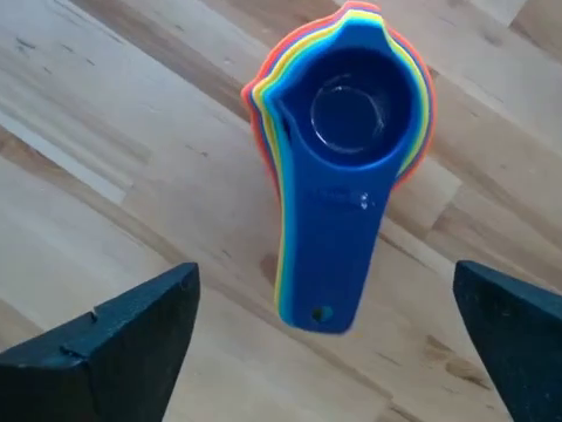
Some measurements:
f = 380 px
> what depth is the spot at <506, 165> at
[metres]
0.221 metres
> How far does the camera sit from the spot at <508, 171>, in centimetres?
22.1 centimetres
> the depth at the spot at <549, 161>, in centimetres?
21.9 centimetres
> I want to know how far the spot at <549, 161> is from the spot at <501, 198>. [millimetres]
36 millimetres
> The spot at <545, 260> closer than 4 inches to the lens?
no
